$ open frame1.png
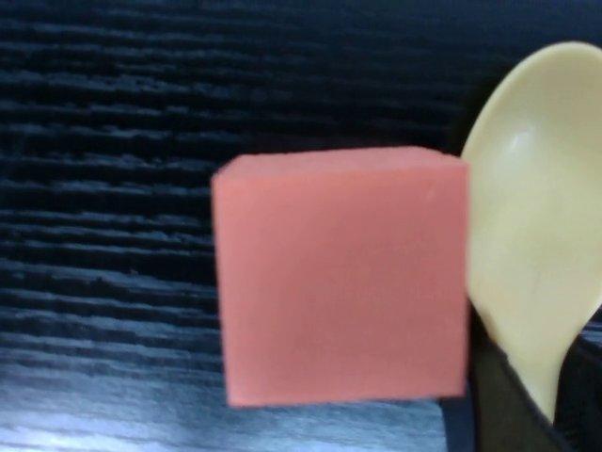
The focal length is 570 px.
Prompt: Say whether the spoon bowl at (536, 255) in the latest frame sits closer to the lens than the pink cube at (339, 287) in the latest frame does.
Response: No.

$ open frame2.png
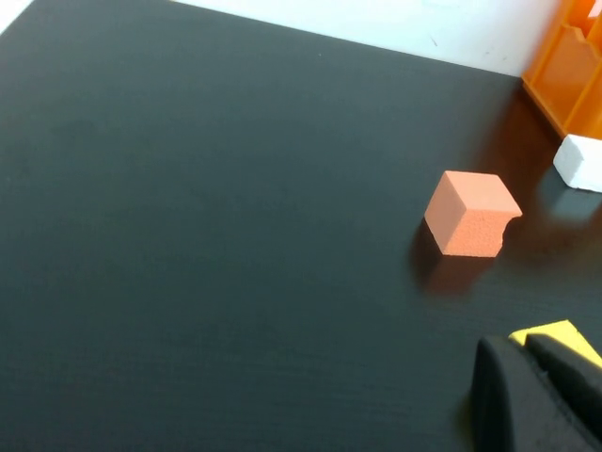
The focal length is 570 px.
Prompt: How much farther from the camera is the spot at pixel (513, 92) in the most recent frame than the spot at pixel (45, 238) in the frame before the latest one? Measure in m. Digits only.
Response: 0.430

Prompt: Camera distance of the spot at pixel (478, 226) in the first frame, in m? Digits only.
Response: 0.120

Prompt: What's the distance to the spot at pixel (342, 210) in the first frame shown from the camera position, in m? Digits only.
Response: 0.082

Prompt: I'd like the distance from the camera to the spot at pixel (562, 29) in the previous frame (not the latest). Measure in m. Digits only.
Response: 0.120

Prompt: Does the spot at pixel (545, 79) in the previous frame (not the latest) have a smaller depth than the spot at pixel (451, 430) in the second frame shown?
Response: Yes.

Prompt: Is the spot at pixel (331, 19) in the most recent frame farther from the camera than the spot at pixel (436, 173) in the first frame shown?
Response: Yes.

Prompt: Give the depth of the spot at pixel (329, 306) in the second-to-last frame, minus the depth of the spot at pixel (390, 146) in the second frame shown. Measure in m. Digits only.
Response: -0.343

